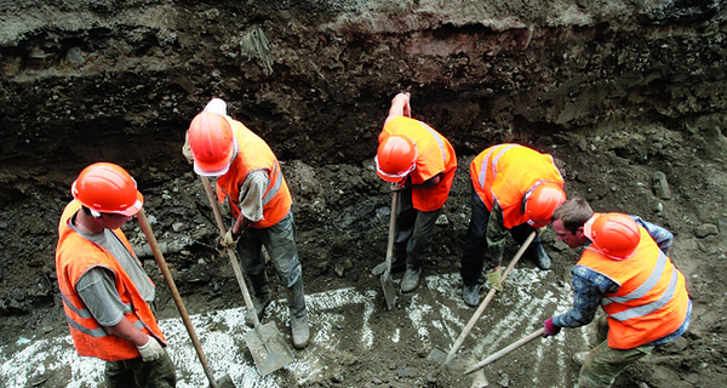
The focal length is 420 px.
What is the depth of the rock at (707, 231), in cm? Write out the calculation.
Edges: (693, 233), (717, 227)
True size ≈ 25.0 cm
Size in pixels = √((717 − 693)² + (233 − 227)²) = 25 px
Depth = focal length × true size ÷ size in pixels = 420 × 25.0 ÷ 25 = 420.0 cm
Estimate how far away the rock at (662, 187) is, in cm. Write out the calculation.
Edges: (656, 171), (665, 200)
True size ≈ 33.8 cm
Size in pixels = √((665 − 656)² + (200 − 171)²) = 30 px
Depth = focal length × true size ÷ size in pixels = 420 × 33.8 ÷ 30 = 473.2 cm
